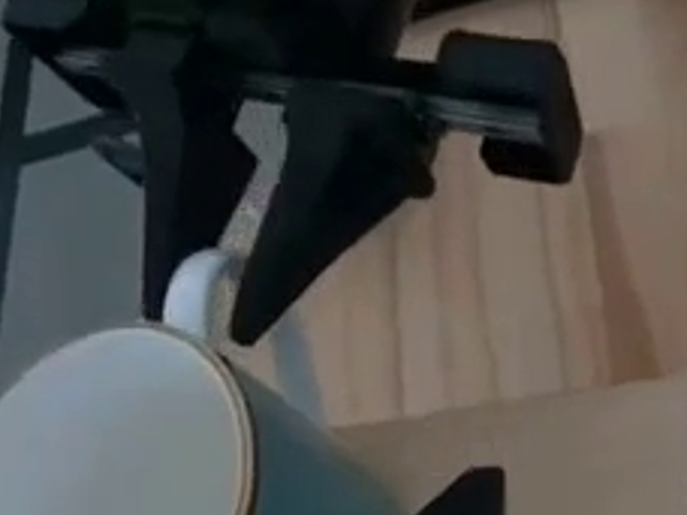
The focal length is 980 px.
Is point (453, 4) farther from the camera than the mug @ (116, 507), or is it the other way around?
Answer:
Out of point (453, 4) and the mug @ (116, 507), the one further from the camera is point (453, 4).
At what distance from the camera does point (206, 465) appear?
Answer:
Relative to the camera, point (206, 465) sits at a depth of 23.5 cm.
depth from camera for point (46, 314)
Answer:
The distance between the lens and point (46, 314) is 187.1 cm.
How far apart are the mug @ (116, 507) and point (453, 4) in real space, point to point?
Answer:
Between the mug @ (116, 507) and point (453, 4), the distance is 44.8 cm.
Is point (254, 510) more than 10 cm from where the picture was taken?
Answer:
Yes
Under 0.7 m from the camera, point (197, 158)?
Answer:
Yes
